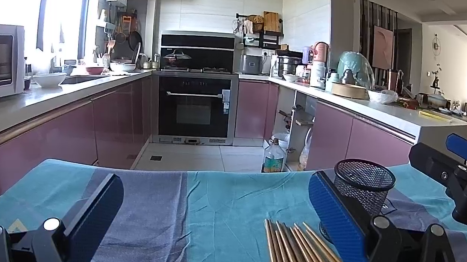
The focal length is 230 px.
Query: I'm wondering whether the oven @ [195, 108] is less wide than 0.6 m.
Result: no
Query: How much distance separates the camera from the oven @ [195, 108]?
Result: 2.409 m
